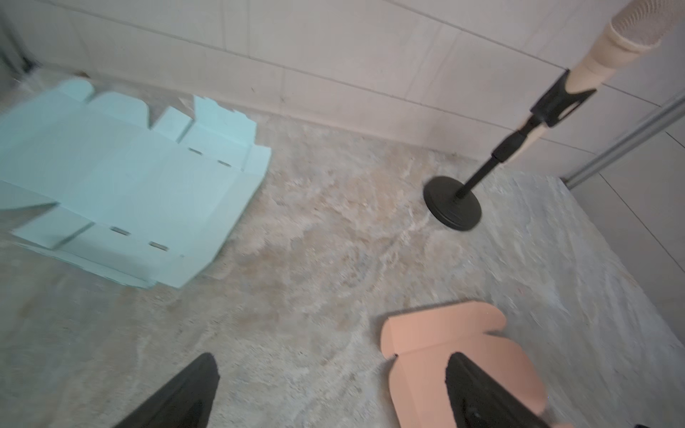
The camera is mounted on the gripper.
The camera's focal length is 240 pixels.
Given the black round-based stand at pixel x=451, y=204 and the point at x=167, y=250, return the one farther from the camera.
In terms of distance to the camera, between the black round-based stand at pixel x=451, y=204 and the point at x=167, y=250 the larger belongs to the black round-based stand at pixel x=451, y=204.
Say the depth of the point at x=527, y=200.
The distance from the camera to the point at x=527, y=200 is 546 mm.
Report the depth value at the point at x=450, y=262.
The distance between the lens and the point at x=450, y=262 is 386 mm.
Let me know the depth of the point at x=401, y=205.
The distance from the camera to the point at x=401, y=205 is 422 mm.
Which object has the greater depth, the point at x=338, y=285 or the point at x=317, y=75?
Of the point at x=338, y=285 and the point at x=317, y=75, the one sitting further away is the point at x=317, y=75.
